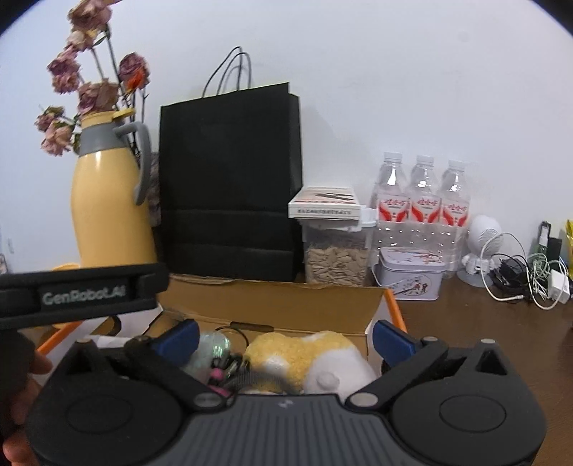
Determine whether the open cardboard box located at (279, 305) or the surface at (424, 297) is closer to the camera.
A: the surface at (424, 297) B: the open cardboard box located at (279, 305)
B
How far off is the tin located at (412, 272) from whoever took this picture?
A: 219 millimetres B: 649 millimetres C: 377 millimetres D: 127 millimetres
C
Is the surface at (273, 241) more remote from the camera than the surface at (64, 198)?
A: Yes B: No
B
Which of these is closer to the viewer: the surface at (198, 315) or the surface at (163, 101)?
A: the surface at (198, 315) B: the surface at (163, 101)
A
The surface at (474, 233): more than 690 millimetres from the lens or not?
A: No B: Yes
A
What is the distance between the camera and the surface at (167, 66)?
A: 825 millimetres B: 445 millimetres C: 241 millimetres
B
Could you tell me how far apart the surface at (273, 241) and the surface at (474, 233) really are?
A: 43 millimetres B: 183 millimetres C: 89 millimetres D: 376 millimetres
D
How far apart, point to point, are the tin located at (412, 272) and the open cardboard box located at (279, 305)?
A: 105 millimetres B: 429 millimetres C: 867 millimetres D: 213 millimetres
D
